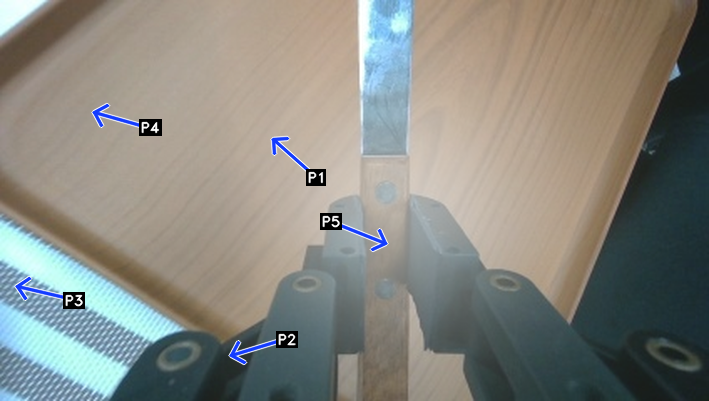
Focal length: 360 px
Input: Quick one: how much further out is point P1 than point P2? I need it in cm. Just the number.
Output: 10.8
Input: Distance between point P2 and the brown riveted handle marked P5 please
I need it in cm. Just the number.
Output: 4.6
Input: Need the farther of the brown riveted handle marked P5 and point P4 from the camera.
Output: point P4
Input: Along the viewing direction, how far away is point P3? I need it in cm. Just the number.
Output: 13.3
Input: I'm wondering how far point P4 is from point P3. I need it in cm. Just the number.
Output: 7.1
